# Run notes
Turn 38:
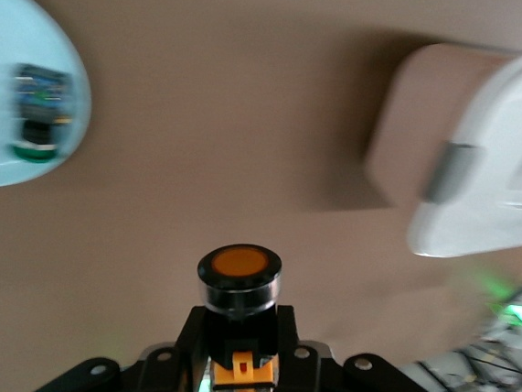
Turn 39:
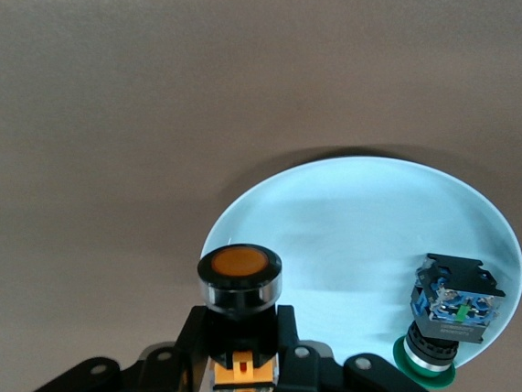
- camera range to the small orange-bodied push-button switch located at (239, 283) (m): 0.135
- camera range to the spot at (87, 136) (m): 0.200
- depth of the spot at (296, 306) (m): 0.241
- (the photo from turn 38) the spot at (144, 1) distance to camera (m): 0.302
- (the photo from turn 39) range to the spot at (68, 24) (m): 0.170
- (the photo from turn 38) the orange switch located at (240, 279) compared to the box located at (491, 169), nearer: orange switch
